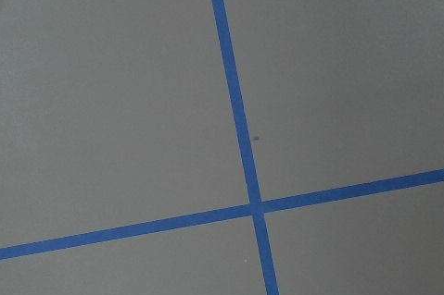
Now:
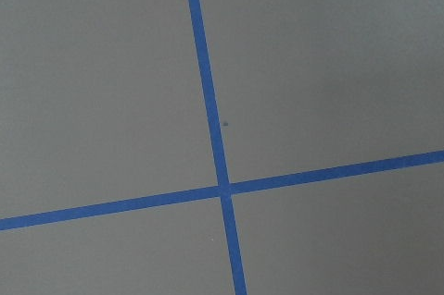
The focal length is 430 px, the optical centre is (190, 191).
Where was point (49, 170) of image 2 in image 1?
[76, 192]
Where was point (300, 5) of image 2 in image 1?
[334, 6]
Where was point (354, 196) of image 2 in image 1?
[398, 212]
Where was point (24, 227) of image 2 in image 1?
[53, 250]
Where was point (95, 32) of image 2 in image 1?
[117, 47]
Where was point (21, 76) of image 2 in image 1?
[44, 96]
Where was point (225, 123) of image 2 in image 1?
[256, 137]
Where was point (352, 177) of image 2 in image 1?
[395, 191]
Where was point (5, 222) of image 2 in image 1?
[33, 246]
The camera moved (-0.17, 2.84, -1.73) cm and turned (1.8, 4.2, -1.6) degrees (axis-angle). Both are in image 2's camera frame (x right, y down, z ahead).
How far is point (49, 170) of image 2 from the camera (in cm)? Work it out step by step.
Same point in image 1: (76, 192)
Lens distortion: small
Without the rotation = (76, 192) rotated by (-1.8, -4.2, 1.6) degrees = (41, 202)
Parallax in y = 202 − 170 = 32 px
Pixels from centre = 202 − 191 = 11 px
Depth = (focal length × move down − pixels from centre × move ahead) / parallax = (430 × 2.84 − 11 × (-1.73)) / 32 = (1221.2 − (-19.03)) / 32 = 1240.23 / 32 = 38.8 cm
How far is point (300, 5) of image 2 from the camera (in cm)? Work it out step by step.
Same point in image 1: (334, 6)
Lens distortion: small
Without the rotation = (334, 6) rotated by (-1.8, -4.2, 1.6) degrees = (303, 29)
Parallax in y = 29 − 5 = 24 px
Pixels from centre = 29 − 191 = -162 px
Depth = (focal length × move down − pixels from centre × move ahead) / parallax = (430 × 2.84 − (-162) × (-1.73)) / 24 = (1221.2 − 280.26) / 24 = 940.94 / 24 = 39.2 cm
